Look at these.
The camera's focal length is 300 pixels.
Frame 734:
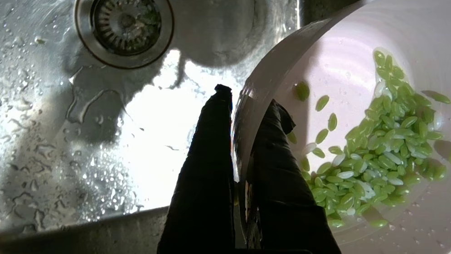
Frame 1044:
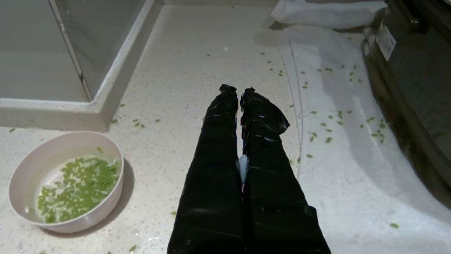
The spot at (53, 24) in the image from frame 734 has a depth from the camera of 33.2 cm.
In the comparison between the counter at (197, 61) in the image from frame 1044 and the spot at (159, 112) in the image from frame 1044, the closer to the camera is the spot at (159, 112) in the image from frame 1044.
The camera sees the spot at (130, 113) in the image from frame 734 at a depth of 39.4 cm.
